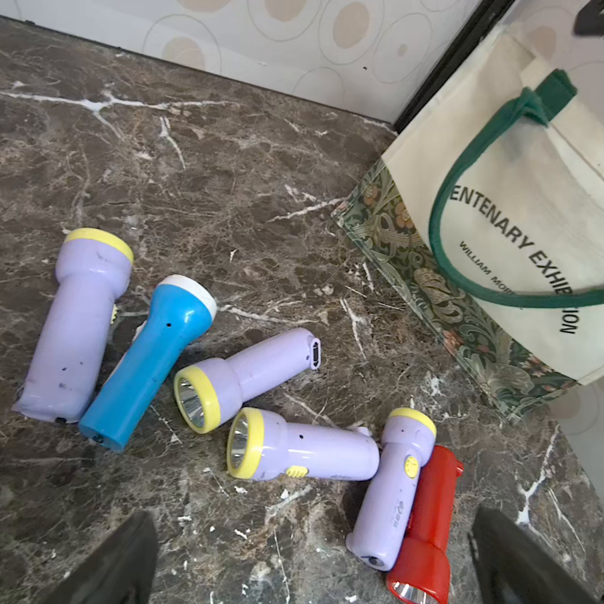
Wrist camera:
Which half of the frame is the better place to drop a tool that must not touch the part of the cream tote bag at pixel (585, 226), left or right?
left
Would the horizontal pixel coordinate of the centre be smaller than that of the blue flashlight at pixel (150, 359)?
no
